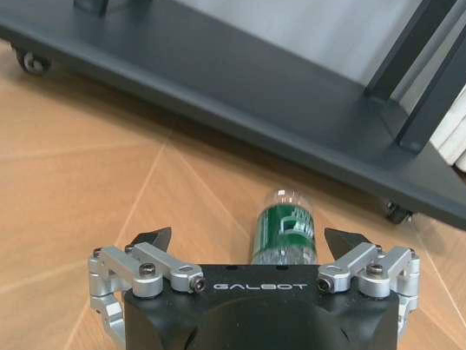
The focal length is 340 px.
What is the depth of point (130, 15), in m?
0.527
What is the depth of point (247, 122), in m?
0.401
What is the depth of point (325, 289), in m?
0.129
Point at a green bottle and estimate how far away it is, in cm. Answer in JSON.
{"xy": [285, 227], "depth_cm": 31.0}
